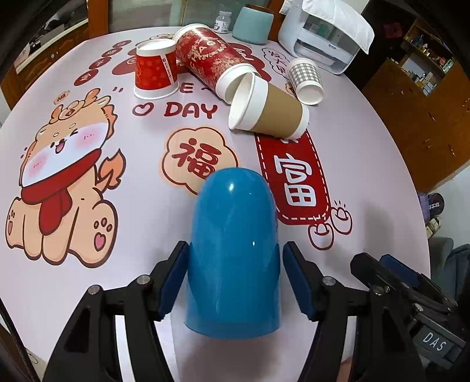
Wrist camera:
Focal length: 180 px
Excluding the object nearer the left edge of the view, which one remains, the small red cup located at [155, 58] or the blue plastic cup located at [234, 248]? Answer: The blue plastic cup
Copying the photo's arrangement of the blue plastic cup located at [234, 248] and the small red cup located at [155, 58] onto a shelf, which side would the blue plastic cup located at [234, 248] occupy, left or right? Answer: Right
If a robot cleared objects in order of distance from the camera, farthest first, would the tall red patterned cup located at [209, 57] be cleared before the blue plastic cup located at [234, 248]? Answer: Yes
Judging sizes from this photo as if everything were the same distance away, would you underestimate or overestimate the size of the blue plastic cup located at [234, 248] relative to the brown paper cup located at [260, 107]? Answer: Overestimate
